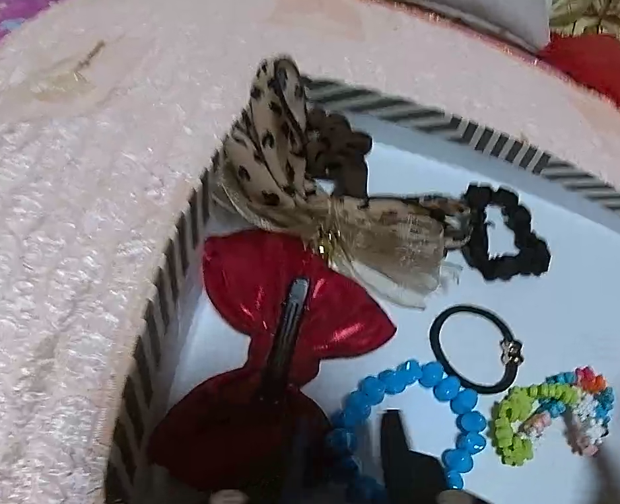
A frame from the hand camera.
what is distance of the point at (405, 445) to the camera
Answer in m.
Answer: 0.091
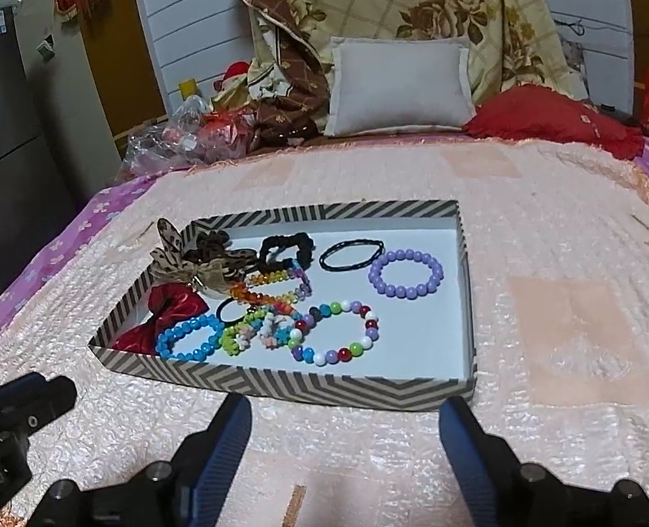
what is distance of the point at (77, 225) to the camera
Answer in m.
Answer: 0.714
